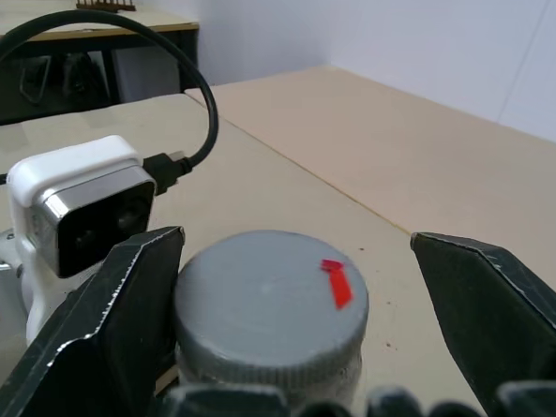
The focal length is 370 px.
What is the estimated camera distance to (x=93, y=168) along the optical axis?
126mm

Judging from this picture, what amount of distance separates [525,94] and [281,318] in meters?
0.690

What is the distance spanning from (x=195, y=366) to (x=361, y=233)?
290mm

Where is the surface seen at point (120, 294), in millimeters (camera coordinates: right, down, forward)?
(-27, 15, 63)

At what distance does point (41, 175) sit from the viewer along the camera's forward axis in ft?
0.377

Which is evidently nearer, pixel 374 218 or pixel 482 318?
pixel 482 318

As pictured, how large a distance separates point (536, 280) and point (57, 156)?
0.136 meters

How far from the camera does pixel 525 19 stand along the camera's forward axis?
1.867ft

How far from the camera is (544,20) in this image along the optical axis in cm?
55.2

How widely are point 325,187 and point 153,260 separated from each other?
0.352 m

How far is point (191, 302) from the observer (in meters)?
0.081

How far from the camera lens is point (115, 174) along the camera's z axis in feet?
0.428

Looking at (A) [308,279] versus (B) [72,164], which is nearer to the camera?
(A) [308,279]

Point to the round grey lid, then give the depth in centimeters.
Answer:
[266, 297], 8.1 centimeters

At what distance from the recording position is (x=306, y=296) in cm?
8.4

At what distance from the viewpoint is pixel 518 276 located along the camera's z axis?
0.068 meters

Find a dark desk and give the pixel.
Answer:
[88,35]

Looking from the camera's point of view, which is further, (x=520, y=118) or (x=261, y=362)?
(x=520, y=118)

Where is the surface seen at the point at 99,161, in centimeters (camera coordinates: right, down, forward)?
(-6.3, -1.7, 12.8)
